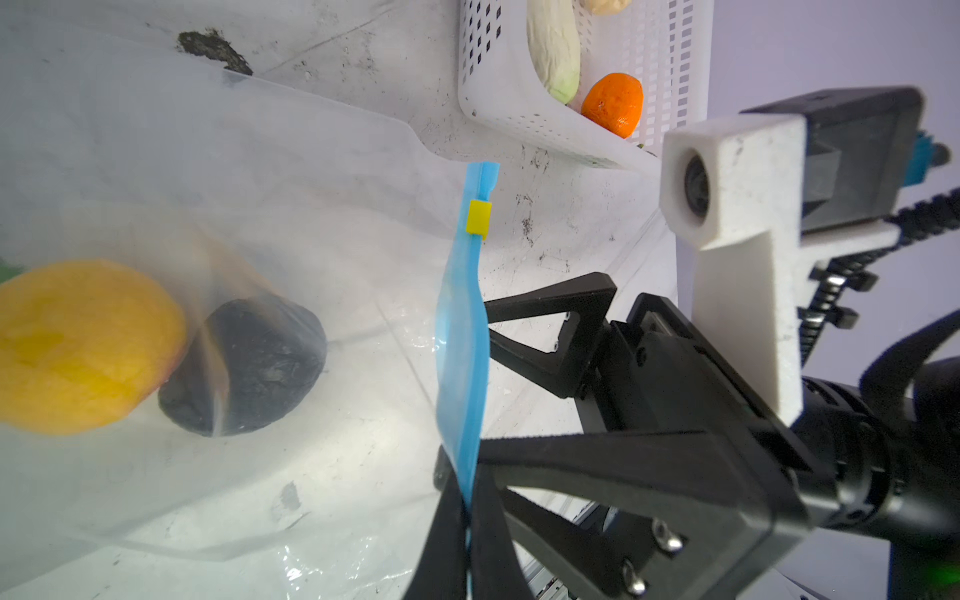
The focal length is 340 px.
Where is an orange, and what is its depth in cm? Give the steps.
Position in the image: (615, 98)
Edge pixels: (592, 88), (641, 114)
Apparent size = √((641 − 592)² + (114 − 88)²) = 55 px
Actual size ≈ 5.4 cm
Depth = focal length × actual size / apparent size = 340 × 5.4 / 55 = 33.4 cm
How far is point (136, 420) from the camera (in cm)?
16.9
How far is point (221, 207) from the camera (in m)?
0.186
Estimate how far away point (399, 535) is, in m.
0.261
